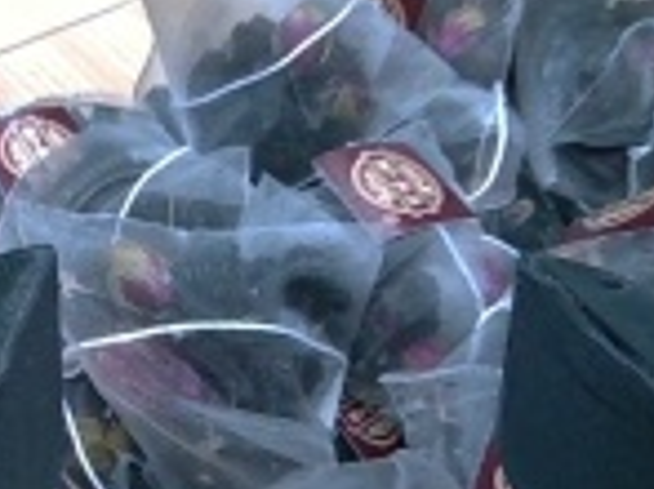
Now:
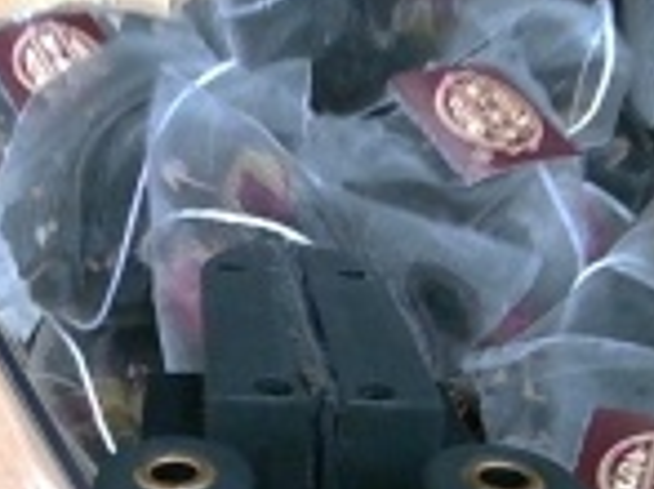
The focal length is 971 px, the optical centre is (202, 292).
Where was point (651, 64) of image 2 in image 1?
[542, 136]
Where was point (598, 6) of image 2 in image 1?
[494, 90]
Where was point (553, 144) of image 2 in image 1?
[453, 208]
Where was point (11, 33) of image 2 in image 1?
out of view
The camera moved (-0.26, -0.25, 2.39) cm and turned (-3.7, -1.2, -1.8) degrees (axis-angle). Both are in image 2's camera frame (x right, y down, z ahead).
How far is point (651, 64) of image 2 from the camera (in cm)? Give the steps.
In image 1: (542, 136)
Lens distortion: small
Without the rotation = (542, 136) rotated by (3.7, 1.2, 1.8) degrees = (575, 81)
Parallax in x = 575 - 651 = -76 px
Pixels from centre = 575 - 202 = 373 px
Depth = (focal length * move right - pixels from centre * move ahead) / parallax = (971 * (-0.26) - 373 * 2.39) / (-76) = (-252.46 - 891.47) / (-76) = -1143.93 / (-76) = 15.1 cm
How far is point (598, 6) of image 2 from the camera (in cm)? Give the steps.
In image 1: (494, 90)
Lens distortion: small
Without the rotation = (494, 90) rotated by (3.7, 1.2, 1.8) degrees = (528, 32)
Parallax in x = 528 - 598 = -70 px
Pixels from centre = 528 - 202 = 326 px
Depth = (focal length * move right - pixels from centre * move ahead) / parallax = (971 * (-0.26) - 326 * 2.39) / (-70) = (-252.46 - 779.14) / (-70) = -1031.6 / (-70) = 14.7 cm
